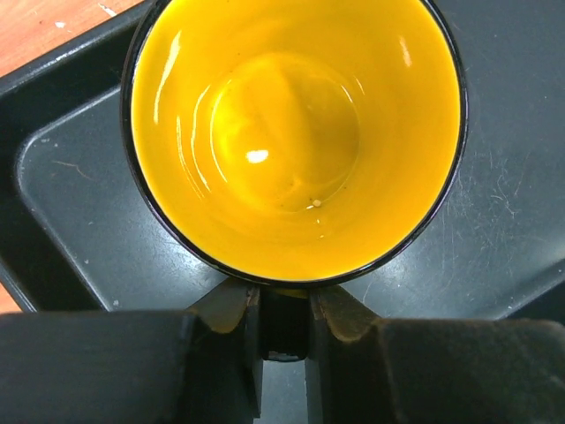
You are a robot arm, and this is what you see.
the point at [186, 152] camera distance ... 11.7cm.
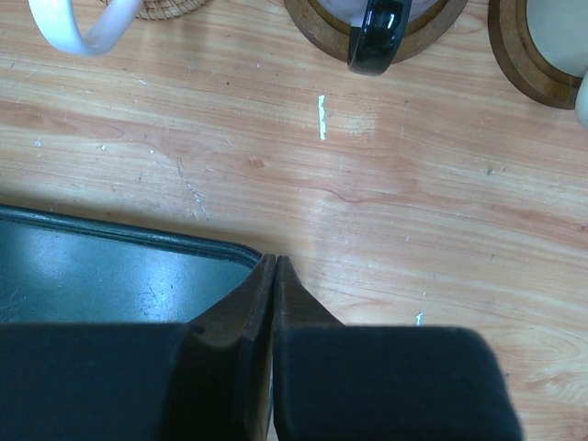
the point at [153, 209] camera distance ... 21.9cm.
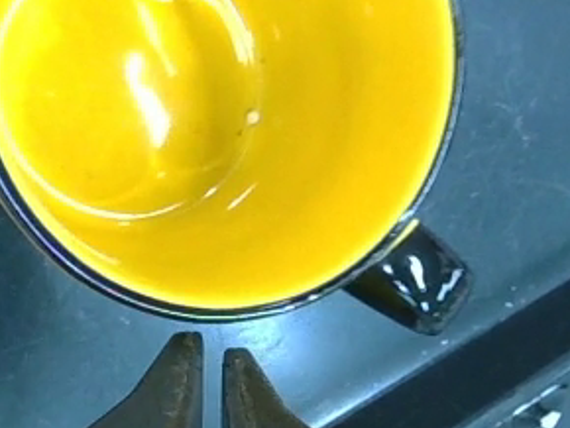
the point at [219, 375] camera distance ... 22.0cm.
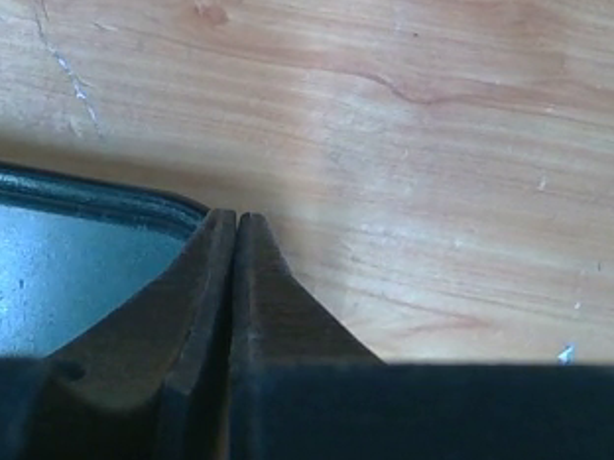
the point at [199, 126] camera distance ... 21.0cm.
